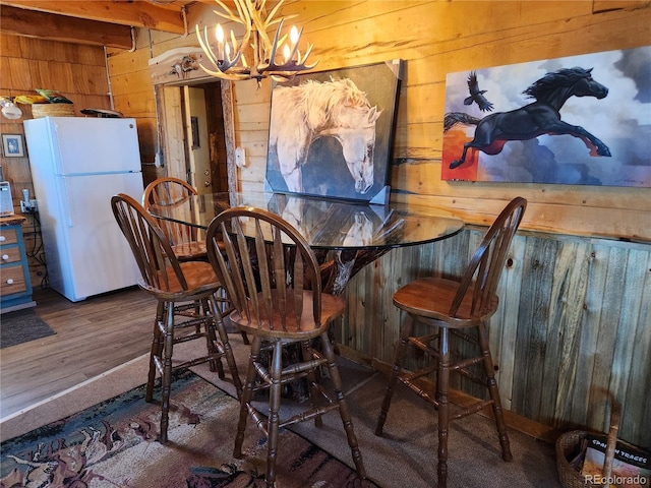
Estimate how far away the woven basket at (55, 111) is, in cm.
350.6
